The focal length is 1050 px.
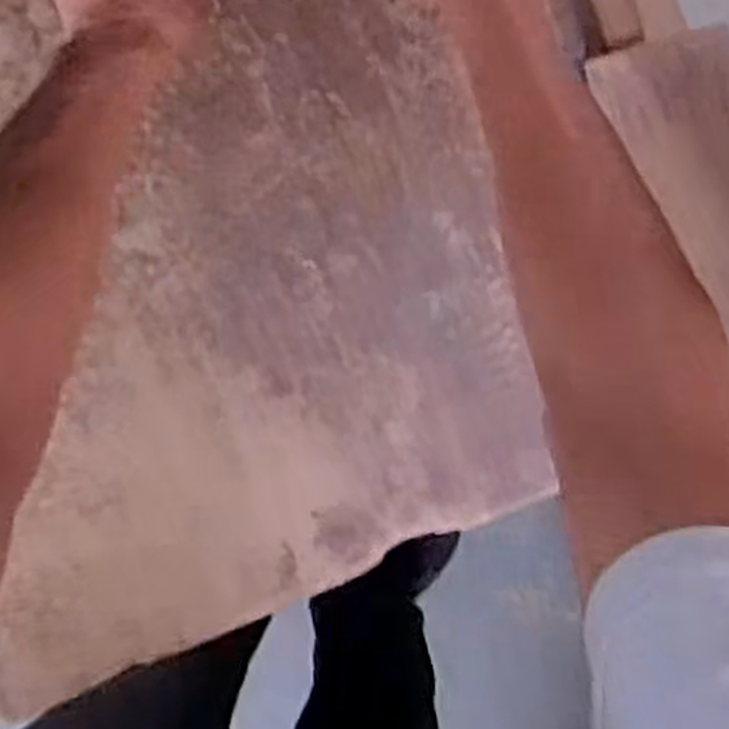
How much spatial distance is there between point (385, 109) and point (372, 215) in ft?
0.227

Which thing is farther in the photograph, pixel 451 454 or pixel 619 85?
pixel 451 454

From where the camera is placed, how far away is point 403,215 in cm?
68.8

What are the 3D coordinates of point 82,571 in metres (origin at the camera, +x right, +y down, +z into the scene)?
(-0.188, 0.137, 0.722)

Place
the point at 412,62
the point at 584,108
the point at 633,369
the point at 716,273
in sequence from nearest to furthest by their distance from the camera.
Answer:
the point at 633,369 < the point at 584,108 < the point at 716,273 < the point at 412,62

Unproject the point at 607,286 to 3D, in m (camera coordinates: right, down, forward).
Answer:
(0.104, -0.033, 0.444)

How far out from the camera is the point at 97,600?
0.725 m

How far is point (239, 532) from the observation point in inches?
28.48

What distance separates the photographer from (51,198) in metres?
0.444

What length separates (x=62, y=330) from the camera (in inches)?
17.34

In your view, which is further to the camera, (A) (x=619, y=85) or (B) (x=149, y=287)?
(B) (x=149, y=287)

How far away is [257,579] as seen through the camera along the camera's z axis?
72.9 cm

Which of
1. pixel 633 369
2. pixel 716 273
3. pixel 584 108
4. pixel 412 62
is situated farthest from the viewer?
pixel 412 62

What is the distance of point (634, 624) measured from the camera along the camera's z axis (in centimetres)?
35.5

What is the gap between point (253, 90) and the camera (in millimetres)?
667

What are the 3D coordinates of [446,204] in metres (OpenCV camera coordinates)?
(0.054, -0.106, 0.689)

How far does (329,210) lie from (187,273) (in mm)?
101

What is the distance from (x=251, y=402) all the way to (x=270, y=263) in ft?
0.306

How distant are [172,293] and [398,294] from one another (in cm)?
14.8

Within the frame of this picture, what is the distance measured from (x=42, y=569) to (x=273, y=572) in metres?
0.154

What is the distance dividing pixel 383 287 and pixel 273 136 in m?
0.122

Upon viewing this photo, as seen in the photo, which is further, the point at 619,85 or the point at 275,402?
the point at 275,402

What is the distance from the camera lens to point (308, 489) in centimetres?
72.4
